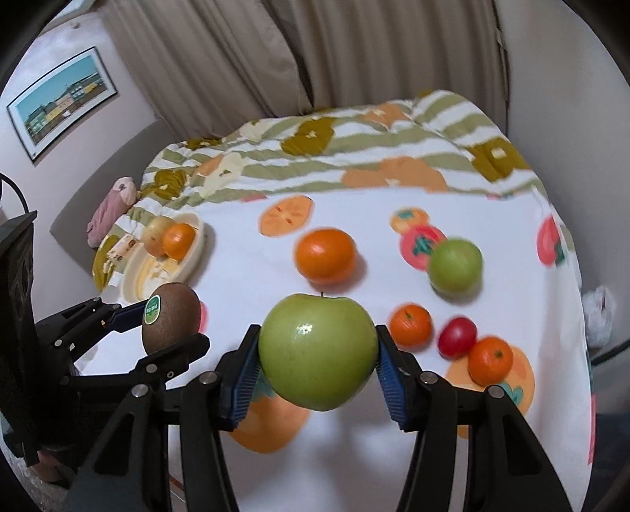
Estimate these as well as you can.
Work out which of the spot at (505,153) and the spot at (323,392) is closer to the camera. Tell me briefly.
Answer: The spot at (323,392), by the look of it.
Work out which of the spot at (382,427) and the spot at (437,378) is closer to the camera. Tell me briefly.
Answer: The spot at (437,378), by the look of it.
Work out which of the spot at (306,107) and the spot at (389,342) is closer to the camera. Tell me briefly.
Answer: The spot at (389,342), by the look of it.
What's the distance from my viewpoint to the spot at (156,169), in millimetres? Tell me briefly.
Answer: Close to 1072mm.
